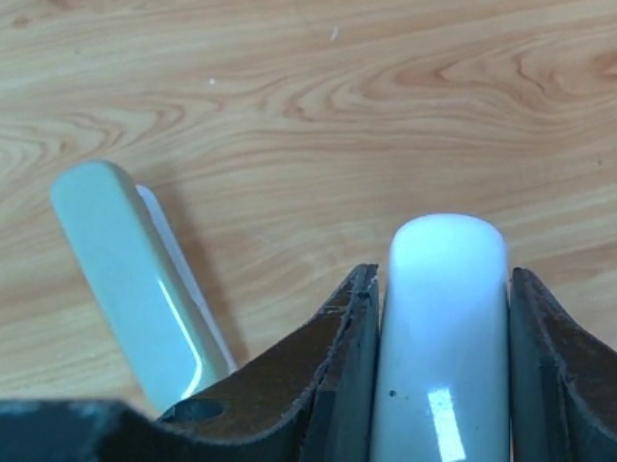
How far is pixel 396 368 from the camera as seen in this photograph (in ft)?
0.297

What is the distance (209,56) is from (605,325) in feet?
0.753

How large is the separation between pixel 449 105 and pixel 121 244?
0.159 metres

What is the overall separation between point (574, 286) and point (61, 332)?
22.6 centimetres

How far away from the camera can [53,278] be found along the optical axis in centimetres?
32.5

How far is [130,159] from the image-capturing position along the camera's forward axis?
0.335 metres

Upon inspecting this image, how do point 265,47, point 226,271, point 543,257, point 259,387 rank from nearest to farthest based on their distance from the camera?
1. point 259,387
2. point 543,257
3. point 226,271
4. point 265,47

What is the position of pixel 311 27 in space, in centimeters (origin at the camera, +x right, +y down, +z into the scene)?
(0.2, -10.3, 34.1)

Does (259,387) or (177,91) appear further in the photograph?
(177,91)

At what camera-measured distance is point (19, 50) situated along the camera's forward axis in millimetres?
360

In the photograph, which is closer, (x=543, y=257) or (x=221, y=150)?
(x=543, y=257)

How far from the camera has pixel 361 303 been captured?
0.408 ft

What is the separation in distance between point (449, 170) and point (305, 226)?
7.2cm

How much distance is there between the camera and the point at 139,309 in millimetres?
270

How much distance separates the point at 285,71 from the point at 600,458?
1.048 feet

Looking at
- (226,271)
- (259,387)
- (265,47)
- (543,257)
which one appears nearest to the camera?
(259,387)

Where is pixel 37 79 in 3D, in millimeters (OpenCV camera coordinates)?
(-128, -74, 354)

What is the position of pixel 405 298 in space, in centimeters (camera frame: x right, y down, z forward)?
(1.8, 1.3, 12.4)

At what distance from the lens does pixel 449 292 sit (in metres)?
0.121

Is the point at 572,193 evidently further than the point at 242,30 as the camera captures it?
No

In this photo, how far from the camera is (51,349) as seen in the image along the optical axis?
316 millimetres

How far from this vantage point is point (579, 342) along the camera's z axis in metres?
0.095

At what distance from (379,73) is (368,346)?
0.776 ft
